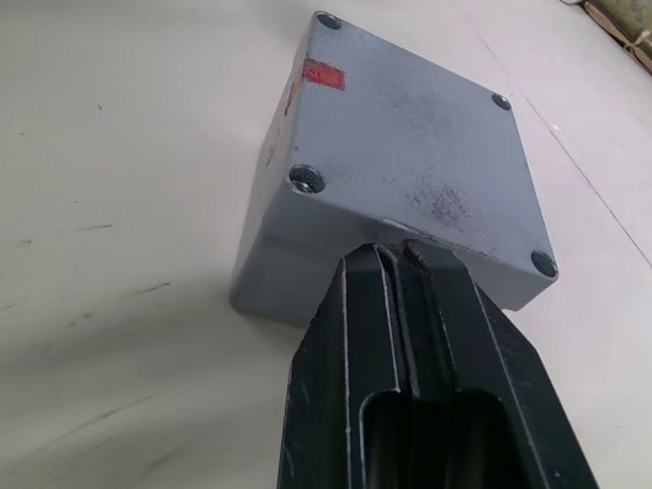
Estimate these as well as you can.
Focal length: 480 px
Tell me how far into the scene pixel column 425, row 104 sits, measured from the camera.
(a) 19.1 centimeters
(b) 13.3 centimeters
b
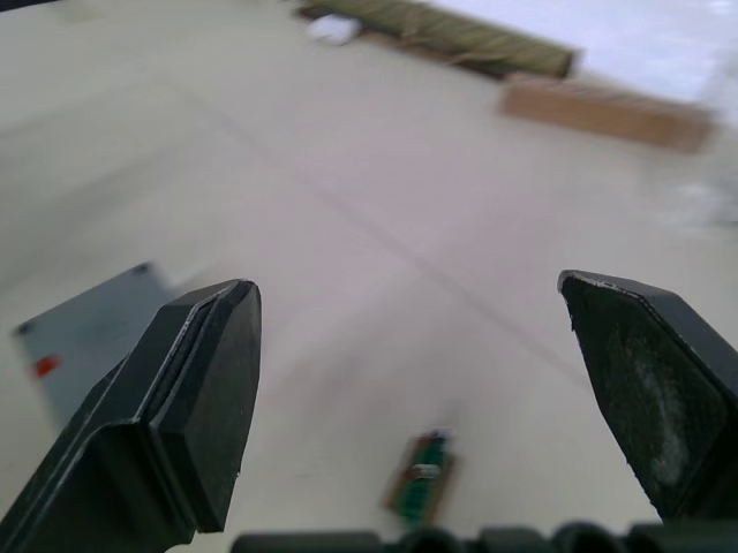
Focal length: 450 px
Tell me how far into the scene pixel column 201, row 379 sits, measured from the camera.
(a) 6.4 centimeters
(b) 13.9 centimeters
a
